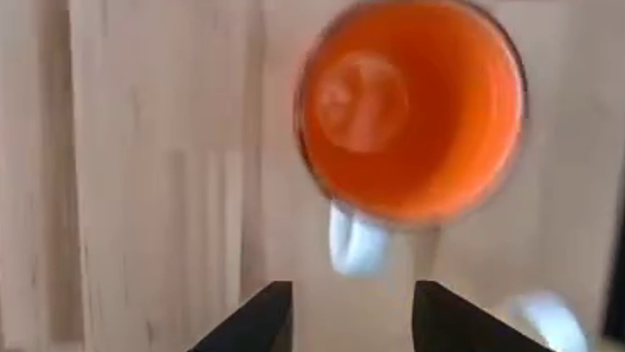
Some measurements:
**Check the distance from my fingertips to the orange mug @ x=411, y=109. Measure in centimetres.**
17.7

